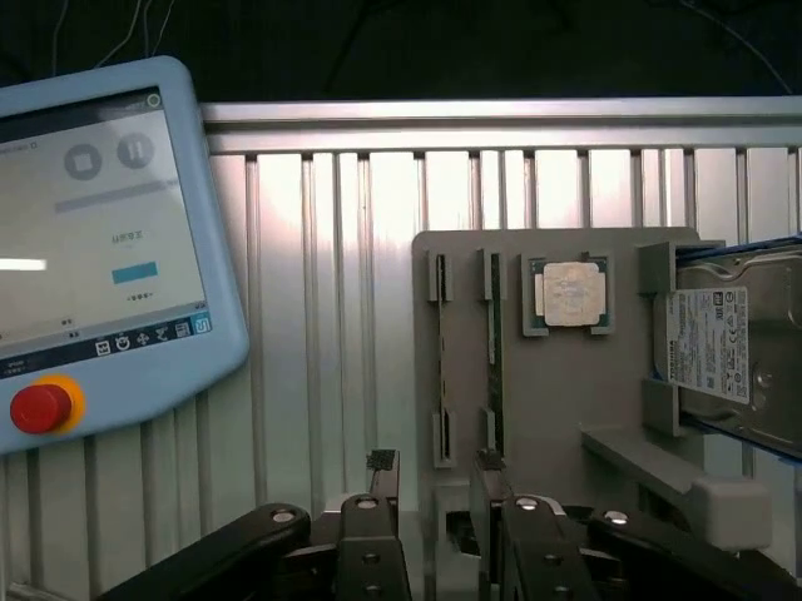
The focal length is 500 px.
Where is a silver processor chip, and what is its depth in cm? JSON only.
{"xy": [569, 294], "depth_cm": 33.7}
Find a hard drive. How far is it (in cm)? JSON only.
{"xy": [727, 351], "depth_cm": 27.0}
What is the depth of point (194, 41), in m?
1.177
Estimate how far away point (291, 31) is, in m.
1.163
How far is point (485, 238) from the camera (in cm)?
35.0
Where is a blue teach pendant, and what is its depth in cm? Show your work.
Position in the image: (100, 249)
Edges: (60, 77), (130, 423)
Apparent span = √((130 − 60)² + (423 − 77)²) = 353 px
Actual span ≈ 23.0 cm
Depth = focal length × actual span ÷ apparent span = 500 × 23.0 ÷ 353 = 32.6 cm
